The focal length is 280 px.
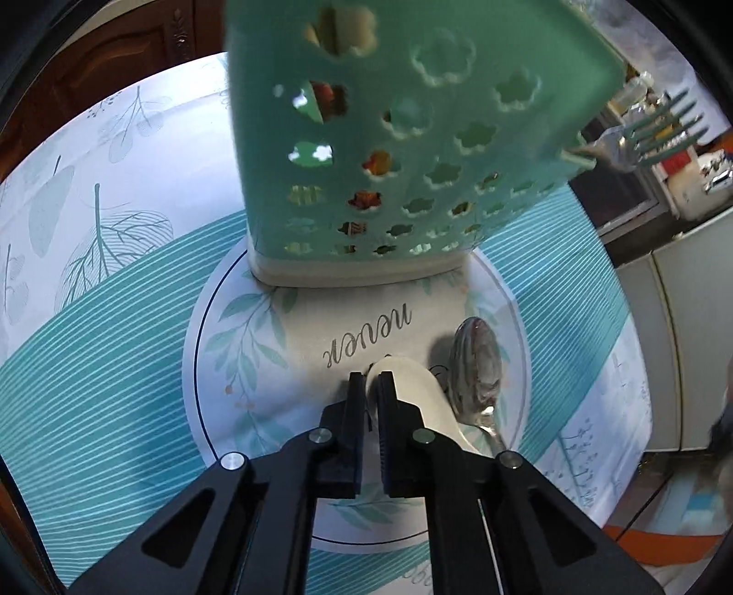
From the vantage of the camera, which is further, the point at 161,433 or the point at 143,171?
the point at 143,171

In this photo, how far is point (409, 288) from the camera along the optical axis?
5.78 inches

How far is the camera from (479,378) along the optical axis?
123 millimetres

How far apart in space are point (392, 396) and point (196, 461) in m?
0.094

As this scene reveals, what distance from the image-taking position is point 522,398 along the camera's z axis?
151mm

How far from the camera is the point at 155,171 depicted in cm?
12.3

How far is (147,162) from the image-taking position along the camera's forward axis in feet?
0.401

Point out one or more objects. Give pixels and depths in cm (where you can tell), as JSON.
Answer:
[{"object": "ceramic spoon", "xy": [419, 389], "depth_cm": 12.8}, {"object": "green utensil holder", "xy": [412, 137], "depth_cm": 5.3}, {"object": "metal spoon", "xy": [477, 366], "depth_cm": 12.2}, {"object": "round placemat", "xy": [257, 366], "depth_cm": 11.7}, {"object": "fork", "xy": [660, 124]}]

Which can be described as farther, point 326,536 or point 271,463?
point 326,536

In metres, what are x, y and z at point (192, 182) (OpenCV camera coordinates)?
(-0.099, -0.075, 0.128)

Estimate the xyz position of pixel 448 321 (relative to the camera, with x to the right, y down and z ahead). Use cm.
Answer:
(4.5, 0.5, 14.8)

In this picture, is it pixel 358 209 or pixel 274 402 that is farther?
pixel 274 402

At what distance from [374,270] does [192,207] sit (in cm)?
10.6

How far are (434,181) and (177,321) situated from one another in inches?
4.76

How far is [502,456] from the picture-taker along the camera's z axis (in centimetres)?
6.8

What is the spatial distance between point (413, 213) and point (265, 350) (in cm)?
8.4

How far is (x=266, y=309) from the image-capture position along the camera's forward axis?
4.90 inches

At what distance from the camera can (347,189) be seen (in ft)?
0.229
